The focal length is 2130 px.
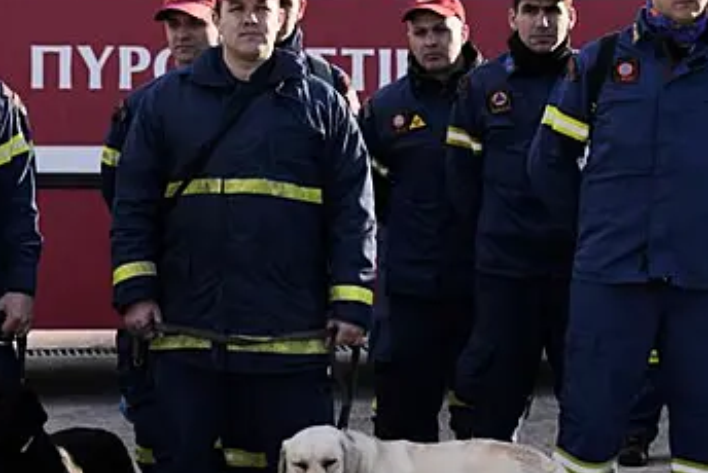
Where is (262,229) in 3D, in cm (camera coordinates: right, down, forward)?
(-27, -2, 620)

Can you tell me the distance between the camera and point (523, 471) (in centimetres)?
592

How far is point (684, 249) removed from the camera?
6.16m

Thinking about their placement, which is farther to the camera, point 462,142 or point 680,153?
point 462,142

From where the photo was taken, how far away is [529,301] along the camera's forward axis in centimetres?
720

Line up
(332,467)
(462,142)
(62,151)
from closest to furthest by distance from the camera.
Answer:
(332,467), (462,142), (62,151)

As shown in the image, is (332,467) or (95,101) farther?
(95,101)

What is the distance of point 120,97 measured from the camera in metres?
10.6

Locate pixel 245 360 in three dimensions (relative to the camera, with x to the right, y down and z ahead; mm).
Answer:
(-316, 363, 6217)

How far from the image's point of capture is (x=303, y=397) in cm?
629

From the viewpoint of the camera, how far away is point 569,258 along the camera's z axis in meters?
7.18

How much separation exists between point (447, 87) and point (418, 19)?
0.28 metres

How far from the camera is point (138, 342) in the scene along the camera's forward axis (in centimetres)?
629

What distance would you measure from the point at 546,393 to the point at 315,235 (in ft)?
17.8

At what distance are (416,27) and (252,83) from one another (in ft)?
5.31

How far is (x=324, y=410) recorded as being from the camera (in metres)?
6.34

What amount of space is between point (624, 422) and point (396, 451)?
74cm

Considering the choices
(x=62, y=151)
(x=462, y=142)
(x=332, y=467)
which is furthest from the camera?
(x=62, y=151)

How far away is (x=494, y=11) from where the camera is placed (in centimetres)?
1089

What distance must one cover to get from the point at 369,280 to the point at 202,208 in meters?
0.53

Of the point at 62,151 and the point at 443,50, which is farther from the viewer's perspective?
the point at 62,151

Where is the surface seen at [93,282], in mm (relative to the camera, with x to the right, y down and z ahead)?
(-1316, 234, 10731)

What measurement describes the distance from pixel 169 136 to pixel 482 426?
1.71 metres
